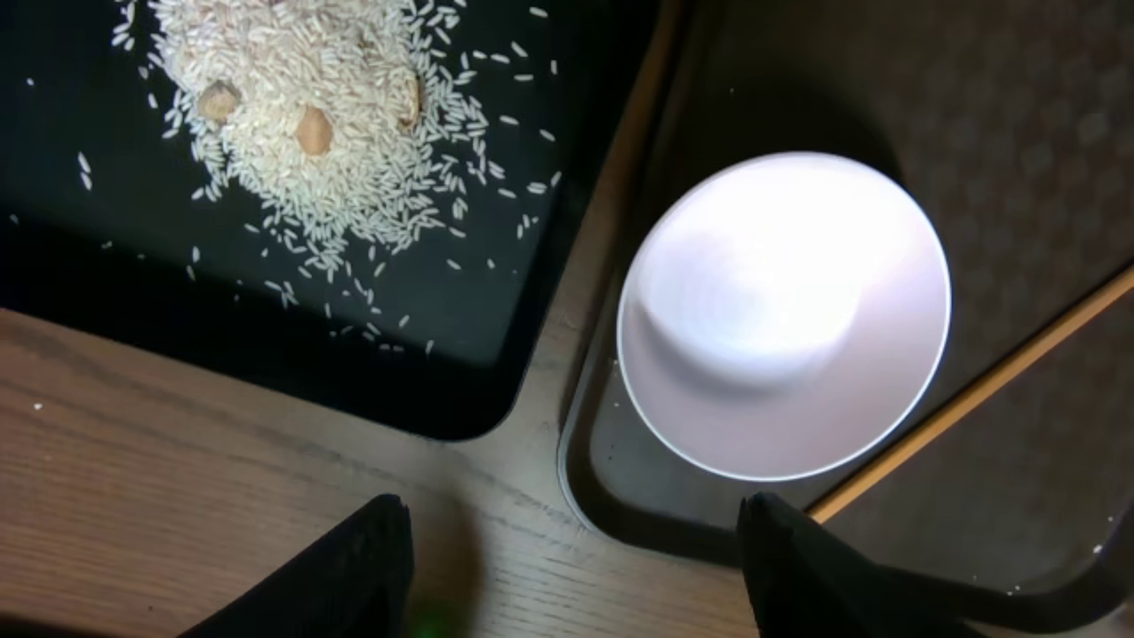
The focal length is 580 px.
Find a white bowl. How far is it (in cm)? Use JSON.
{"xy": [785, 303], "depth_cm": 24.2}
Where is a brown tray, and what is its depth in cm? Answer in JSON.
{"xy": [978, 80], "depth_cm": 22.8}
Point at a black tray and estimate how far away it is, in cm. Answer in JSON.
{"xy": [119, 295], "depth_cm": 23.3}
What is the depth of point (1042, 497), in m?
0.28
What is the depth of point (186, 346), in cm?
23.7
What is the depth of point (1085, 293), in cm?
25.4
